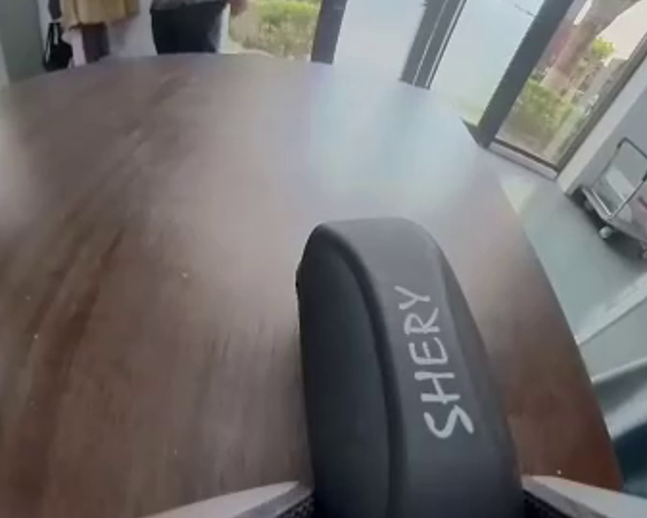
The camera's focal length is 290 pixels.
**Question:** how far away is the spot at pixel (254,409) from the camera in this shot
Answer in a sentence.
**Answer:** I'd say 11.7 cm.

**Question:** Where along the depth axis is the spot at pixel (624,315), counting from the camera? Tell me briefly.
**Answer:** Approximately 77.8 cm.

**Question:** Which is nearer to the camera, would you say: the spot at pixel (609,117) or the spot at pixel (528,321)? Answer in a sentence.
**Answer:** The spot at pixel (528,321) is the nearer one.

**Question:** Give me the direct distance from the spot at pixel (624,315) to the spot at pixel (254,369). Tell me briefly.
**Answer:** Around 142.7 cm.

**Question:** So how far away from us is the spot at pixel (254,369) in this picture? Tell me briefly.
**Answer:** About 13.0 cm.

